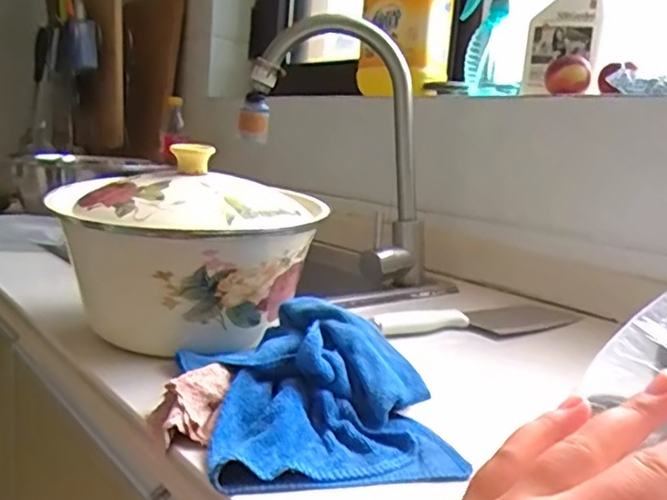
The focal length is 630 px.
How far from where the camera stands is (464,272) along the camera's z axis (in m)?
0.87

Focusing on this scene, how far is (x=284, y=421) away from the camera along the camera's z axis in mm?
356

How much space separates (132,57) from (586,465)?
128.0 cm

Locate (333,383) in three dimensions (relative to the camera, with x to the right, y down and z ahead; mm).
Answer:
(0, 81, 381)

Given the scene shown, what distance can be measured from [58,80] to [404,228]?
85.5 cm

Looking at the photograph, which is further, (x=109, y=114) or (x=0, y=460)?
(x=109, y=114)

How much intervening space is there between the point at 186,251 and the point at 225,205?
0.06 m

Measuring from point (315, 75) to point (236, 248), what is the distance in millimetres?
1094

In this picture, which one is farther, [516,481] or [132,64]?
[132,64]

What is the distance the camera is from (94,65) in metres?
1.34

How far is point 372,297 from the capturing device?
700 mm

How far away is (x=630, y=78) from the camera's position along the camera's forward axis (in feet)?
2.29

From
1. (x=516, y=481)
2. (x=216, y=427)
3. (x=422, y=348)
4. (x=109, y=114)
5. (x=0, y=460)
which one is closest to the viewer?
(x=516, y=481)

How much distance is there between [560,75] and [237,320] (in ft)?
1.68

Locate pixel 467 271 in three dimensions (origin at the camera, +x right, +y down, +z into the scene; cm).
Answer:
(18.5, 2.9, 86.7)

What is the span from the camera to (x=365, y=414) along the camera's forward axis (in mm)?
381

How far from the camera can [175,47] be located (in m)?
1.35

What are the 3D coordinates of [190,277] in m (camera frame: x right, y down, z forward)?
(-0.101, 0.019, 0.441)

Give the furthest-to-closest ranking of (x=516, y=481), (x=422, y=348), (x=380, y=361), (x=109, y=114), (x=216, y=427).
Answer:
(x=109, y=114)
(x=422, y=348)
(x=380, y=361)
(x=216, y=427)
(x=516, y=481)

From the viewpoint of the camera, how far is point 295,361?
1.291 feet

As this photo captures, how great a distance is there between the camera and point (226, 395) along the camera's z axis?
36.9 centimetres

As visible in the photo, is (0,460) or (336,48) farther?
(336,48)

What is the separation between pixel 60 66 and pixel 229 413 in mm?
1083
